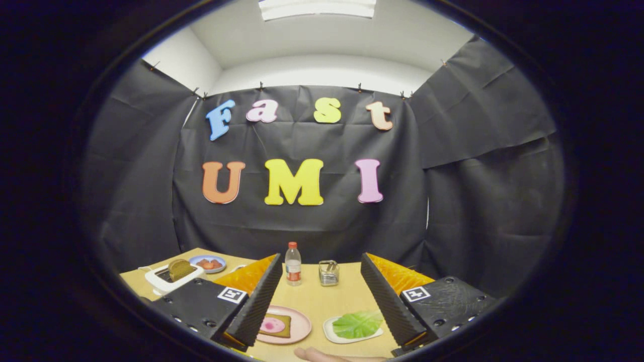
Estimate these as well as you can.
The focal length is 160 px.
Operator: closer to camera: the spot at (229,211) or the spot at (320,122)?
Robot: spot at (229,211)
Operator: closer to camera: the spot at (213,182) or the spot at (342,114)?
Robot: spot at (213,182)
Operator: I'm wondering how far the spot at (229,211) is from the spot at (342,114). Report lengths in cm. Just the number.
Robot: 105.9
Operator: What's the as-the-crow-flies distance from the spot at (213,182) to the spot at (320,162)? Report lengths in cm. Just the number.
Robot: 72.0
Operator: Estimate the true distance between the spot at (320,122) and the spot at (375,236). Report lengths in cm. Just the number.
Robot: 93.3
